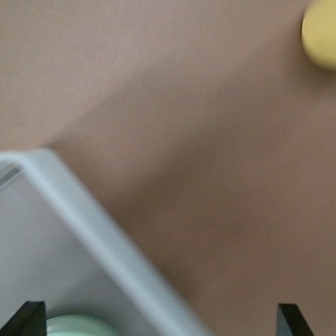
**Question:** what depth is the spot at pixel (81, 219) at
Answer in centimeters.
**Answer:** Roughly 25.4 centimeters.

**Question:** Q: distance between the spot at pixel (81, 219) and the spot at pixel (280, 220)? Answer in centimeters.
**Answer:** Roughly 18.0 centimeters.

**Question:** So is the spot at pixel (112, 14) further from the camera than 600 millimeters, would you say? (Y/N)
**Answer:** N.

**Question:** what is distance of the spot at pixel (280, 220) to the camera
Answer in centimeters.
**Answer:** Roughly 34.4 centimeters.

